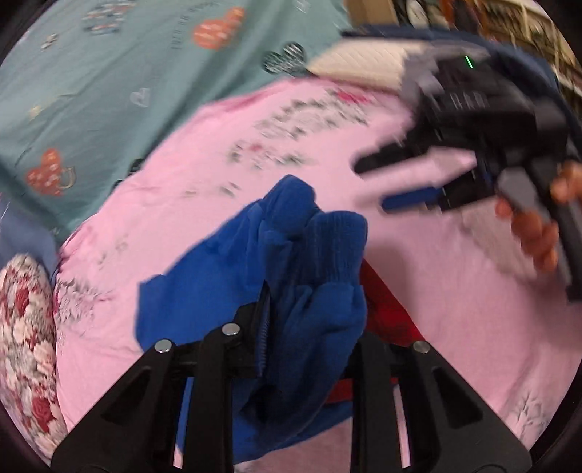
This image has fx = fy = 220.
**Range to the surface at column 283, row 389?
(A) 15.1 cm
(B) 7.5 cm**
B

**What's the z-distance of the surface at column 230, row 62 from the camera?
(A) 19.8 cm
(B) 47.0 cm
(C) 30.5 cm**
B

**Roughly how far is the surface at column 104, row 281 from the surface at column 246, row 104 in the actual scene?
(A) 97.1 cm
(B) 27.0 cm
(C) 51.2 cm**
C

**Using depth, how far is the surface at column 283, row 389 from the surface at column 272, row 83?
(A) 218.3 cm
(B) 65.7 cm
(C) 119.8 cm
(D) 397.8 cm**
B

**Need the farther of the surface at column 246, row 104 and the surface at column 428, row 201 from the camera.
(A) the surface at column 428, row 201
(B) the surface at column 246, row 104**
B

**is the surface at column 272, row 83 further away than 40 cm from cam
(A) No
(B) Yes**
B

